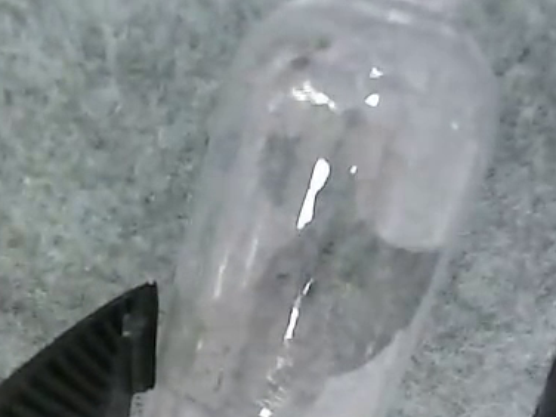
The range from the camera to point (272, 73) is 4.6 in.
From where the picture was taken, point (447, 280) is about 5.7 in away.
From the viewpoint of this photo, point (266, 345) is 5.2 in away.
From point (272, 73) to point (197, 151) it is 0.9 in.
The estimated distance from point (266, 345) to point (145, 124) is 1.9 in.
The segment joining point (139, 188) and point (179, 399) has a length of 1.8 in.
The estimated depth of point (179, 399) from the camera is 5.4 in.
